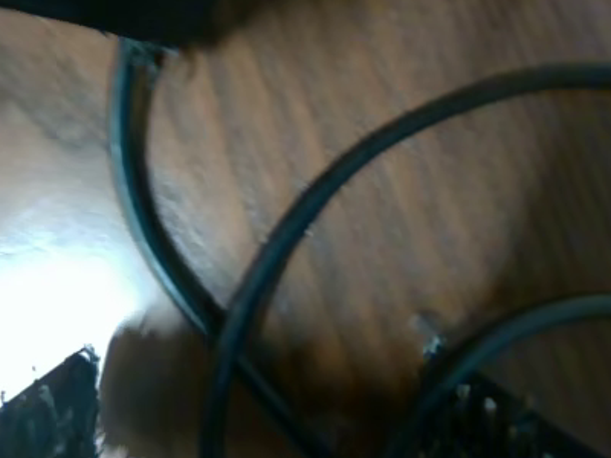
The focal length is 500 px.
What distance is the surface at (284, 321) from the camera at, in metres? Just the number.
0.100
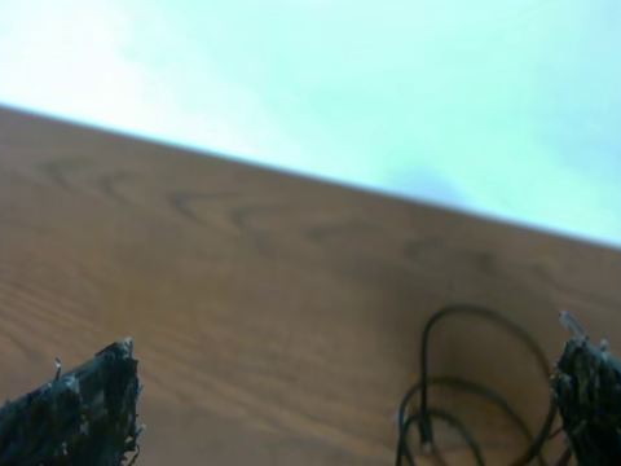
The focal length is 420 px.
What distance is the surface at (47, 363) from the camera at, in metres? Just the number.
0.453
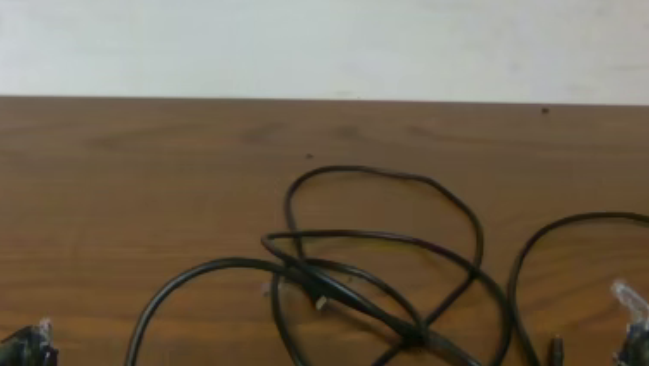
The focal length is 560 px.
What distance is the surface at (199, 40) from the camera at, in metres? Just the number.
0.566
